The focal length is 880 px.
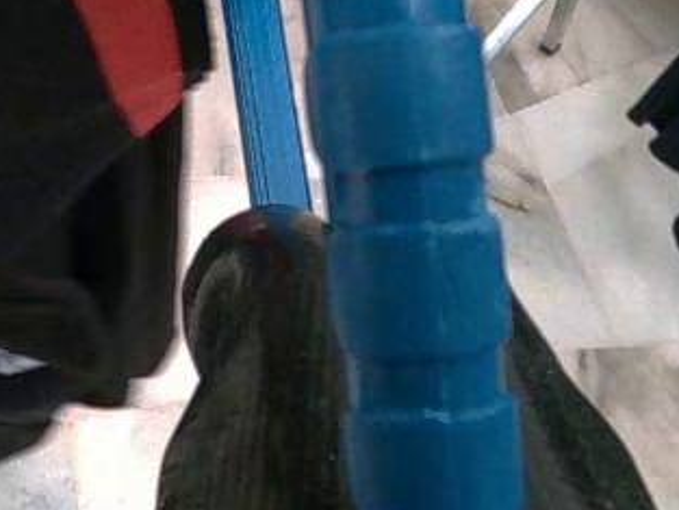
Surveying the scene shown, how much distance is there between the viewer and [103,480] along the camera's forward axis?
0.791m

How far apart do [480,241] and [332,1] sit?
0.74 inches

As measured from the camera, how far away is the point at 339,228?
0.201 feet

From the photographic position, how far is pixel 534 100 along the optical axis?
4.174 feet

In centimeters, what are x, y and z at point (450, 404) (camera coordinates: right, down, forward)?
(0.7, 1.0, 5.9)

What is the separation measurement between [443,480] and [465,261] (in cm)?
1.4

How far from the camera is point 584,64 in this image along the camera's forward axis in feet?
4.444

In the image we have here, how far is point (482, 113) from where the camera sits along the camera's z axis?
6.0 centimetres

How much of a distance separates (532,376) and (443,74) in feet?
0.093

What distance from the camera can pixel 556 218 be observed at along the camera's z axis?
1.165 metres

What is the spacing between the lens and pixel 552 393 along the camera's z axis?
0.074 metres

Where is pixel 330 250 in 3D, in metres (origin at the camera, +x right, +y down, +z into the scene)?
(-0.001, 0.000, 0.062)

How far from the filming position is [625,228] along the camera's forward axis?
47.30 inches

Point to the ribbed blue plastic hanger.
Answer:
[395,148]

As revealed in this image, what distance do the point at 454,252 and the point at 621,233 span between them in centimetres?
118.7
